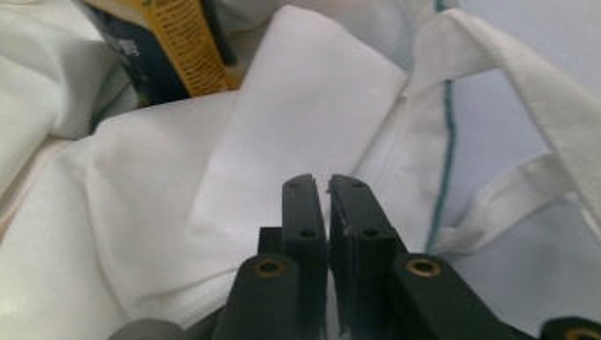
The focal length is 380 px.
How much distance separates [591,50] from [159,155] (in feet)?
0.849

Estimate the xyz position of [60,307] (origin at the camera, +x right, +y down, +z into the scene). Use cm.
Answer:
(-7.9, 4.6, 12.2)

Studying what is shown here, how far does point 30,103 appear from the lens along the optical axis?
0.619 feet

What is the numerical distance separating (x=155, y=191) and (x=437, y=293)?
0.127 meters

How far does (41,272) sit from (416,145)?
5.70 inches

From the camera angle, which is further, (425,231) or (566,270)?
(566,270)

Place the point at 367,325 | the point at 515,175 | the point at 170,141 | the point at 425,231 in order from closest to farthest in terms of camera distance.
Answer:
the point at 367,325
the point at 425,231
the point at 170,141
the point at 515,175

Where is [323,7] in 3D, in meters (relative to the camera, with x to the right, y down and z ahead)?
(0.011, -0.080, 0.193)

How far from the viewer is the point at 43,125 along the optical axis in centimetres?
18.3

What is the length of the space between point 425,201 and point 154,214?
105 millimetres

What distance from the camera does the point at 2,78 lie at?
0.201 metres

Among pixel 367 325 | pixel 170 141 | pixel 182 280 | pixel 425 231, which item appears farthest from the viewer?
pixel 170 141

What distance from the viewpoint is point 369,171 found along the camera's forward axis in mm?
150

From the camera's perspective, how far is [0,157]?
0.175m

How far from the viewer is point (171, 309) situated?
0.446 feet

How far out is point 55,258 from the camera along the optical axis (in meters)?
0.139

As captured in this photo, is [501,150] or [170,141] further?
[501,150]

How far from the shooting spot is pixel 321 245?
3.04 inches

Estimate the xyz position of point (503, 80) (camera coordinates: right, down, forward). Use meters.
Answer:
(0.121, -0.054, 0.234)

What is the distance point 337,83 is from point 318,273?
104 millimetres

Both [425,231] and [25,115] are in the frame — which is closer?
[425,231]

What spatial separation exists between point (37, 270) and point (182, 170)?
0.212 feet

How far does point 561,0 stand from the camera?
26.4 centimetres
